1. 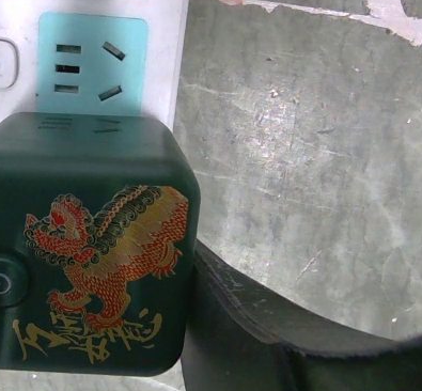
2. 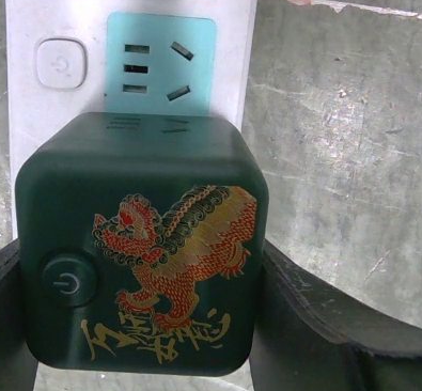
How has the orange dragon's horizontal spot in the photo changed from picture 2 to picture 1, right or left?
left
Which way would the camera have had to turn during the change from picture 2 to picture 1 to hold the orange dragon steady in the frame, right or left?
left
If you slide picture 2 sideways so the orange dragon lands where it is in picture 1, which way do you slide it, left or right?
left
